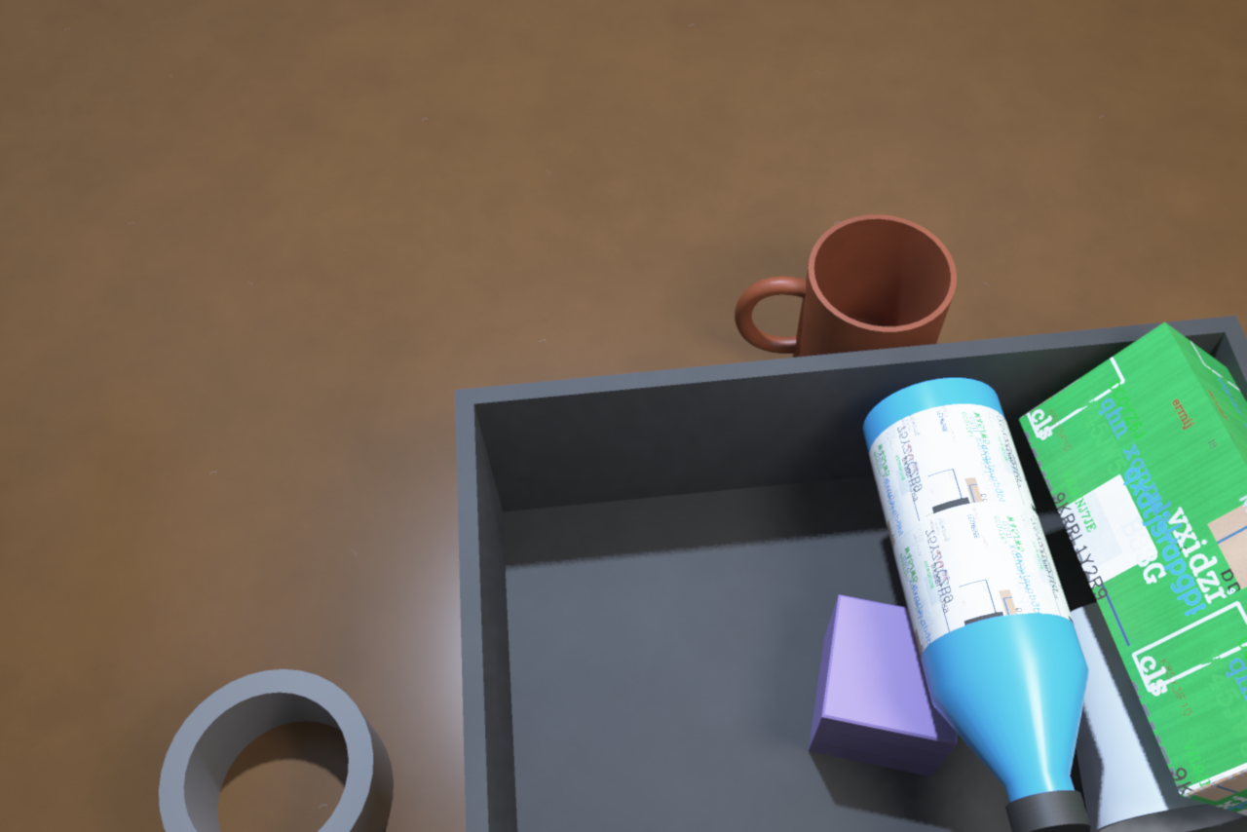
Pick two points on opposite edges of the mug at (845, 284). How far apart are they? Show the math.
Physical span ≈ 11.3 cm
Edges: (742, 294), (956, 274)
Span in pixels = √((956 − 742)² + (294 − 274)²) = 215 px
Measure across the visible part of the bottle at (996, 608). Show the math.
Physical span ≈ 6.4 cm
Edges: (914, 630), (1062, 591)
Span in pixels = √((1062 − 914)² + (630 − 591)²) = 153 px
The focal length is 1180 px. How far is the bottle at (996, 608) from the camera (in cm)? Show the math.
Depth = focal length × physical span / span in pixels = 1180 × 6.4 / 153 = 49.4 cm
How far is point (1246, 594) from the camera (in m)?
0.467
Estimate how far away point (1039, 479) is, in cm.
65.9
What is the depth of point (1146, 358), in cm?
53.7
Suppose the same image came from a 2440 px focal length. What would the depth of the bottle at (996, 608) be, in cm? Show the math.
Depth = focal length × physical span / span in pixels = 2440 × 6.4 / 153 = 102.1 cm
